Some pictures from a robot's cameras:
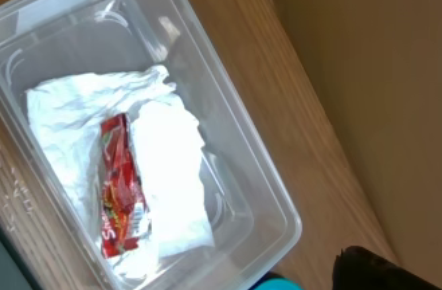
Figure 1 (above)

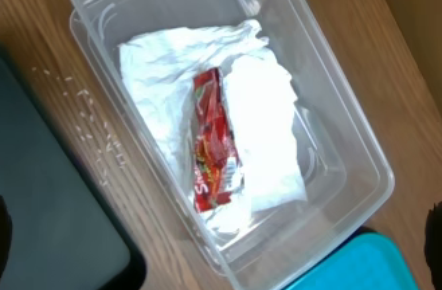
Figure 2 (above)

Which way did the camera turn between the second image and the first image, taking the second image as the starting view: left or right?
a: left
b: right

b

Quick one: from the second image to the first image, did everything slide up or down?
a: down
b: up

a

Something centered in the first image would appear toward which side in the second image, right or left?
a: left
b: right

b

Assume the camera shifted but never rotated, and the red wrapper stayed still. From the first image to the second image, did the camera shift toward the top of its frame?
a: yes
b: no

b

